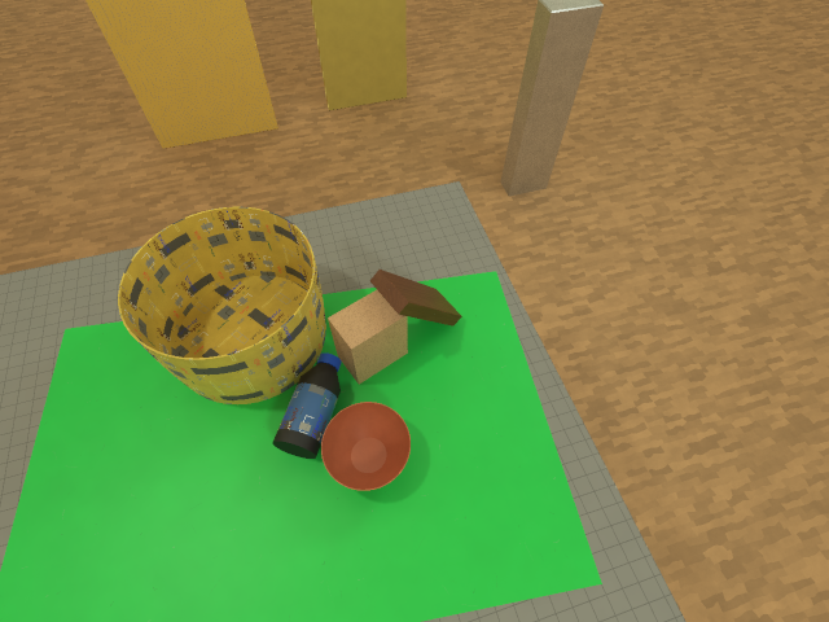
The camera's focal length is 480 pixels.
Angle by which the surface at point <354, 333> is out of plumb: 90 deg
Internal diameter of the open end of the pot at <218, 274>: 0.221 m
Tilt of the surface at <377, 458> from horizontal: 1 deg
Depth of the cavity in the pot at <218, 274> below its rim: 0.136 m
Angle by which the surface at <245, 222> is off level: 89 deg
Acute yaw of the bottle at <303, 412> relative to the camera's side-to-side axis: 76 deg
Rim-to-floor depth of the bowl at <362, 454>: 0.043 m
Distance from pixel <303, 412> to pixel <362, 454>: 0.090 m
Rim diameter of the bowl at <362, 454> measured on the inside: 0.101 m
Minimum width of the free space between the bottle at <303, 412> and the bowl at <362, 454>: 0.008 m
